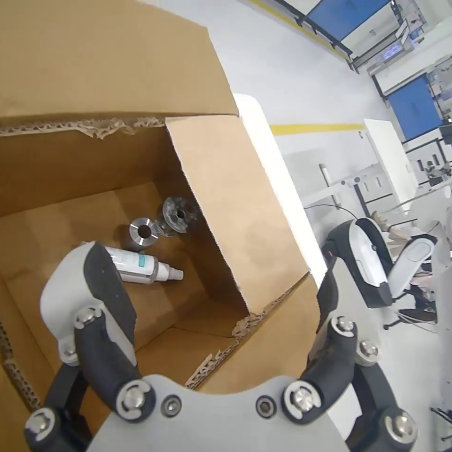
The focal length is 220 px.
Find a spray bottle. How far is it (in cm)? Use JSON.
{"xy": [138, 264], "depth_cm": 28.8}
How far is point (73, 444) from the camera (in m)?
0.061
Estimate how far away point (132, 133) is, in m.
0.215
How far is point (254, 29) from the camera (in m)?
2.041
